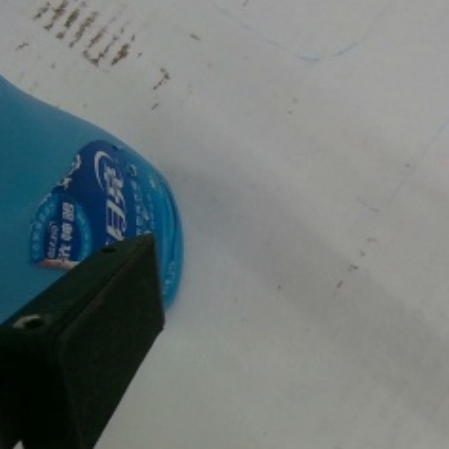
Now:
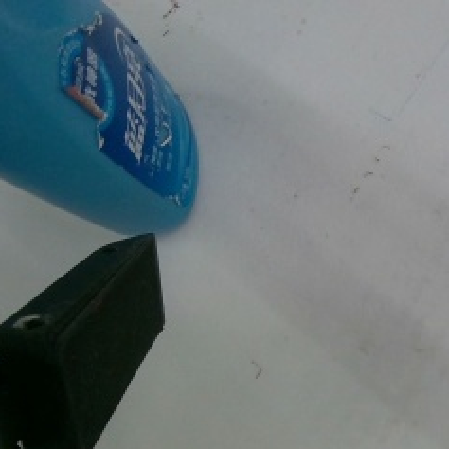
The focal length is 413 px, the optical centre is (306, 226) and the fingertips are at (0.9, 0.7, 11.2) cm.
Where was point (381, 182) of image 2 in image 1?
[366, 277]
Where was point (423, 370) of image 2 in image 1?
out of view
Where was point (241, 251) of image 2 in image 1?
[224, 342]
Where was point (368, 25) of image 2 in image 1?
[359, 109]
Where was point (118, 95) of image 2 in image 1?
[95, 233]
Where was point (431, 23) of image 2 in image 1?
[422, 111]
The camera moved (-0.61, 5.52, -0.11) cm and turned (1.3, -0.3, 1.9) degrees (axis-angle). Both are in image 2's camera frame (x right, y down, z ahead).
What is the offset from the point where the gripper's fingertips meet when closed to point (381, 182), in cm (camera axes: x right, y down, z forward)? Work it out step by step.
In image 1: (366, 277)
Lens distortion: small
With the camera's turn undone = (366, 277) rotated by (-1.3, 0.3, -1.9) degrees = (370, 285)
Disparity in y = 285 - 182 = 103 px
Pixels from centre = 285 - 226 = 59 px
Depth = (focal length * move down - pixels from centre * move ahead) / disparity = (413 * 5.52 - 59 * (-0.11)) / 103 = (2279.76 - (-6.49)) / 103 = 2286.25 / 103 = 22.2 cm
Right of the camera = (x - centre x) * depth / focal length = (381 - 306) * 22.2 / 413 = 4.0 cm
Down from the camera = (y - centre y) * depth / focal length = (182 - 226) * 22.2 / 413 = -2.4 cm
From the fingertips = (right, down, depth) - fingertips = (4.0, -2.4, 22.2) - (0.9, 0.7, 11.2) = (3.1, -3.1, 11.0) cm
Between the fingers? no
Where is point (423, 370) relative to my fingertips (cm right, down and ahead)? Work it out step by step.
In image 1: out of view, so can't triangulate
Estimated depth ≈ 20.0 cm
Right of the camera = (x - centre x) * depth / focal length = (423 - 306) * 20.0 / 413 = 5.7 cm
Down from the camera = (y - centre y) * depth / focal length = (370 - 226) * 20.0 / 413 = 7.0 cm
From the fingertips = (right, down, depth) - fingertips = (5.7, 7.0, 20.0) - (0.9, 0.7, 11.2) = (4.8, 6.3, 8.8) cm
Between the fingers? no
